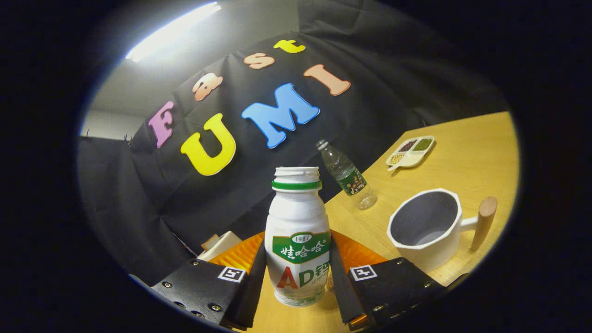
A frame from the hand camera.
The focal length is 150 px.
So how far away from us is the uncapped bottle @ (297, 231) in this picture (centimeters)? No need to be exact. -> 10 cm
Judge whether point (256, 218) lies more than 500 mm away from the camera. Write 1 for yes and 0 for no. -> 1
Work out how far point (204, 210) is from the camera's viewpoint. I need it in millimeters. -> 674 mm
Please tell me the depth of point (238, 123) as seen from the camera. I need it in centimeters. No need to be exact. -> 72 cm
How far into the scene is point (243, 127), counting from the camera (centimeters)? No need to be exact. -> 73 cm
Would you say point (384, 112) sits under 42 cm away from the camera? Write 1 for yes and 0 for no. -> 0
